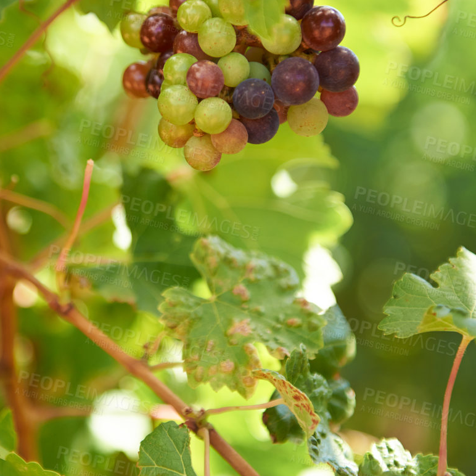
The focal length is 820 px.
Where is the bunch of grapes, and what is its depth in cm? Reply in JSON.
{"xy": [236, 66], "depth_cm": 30.2}
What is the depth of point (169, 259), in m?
0.416
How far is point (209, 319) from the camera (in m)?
0.342
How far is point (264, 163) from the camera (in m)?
0.473
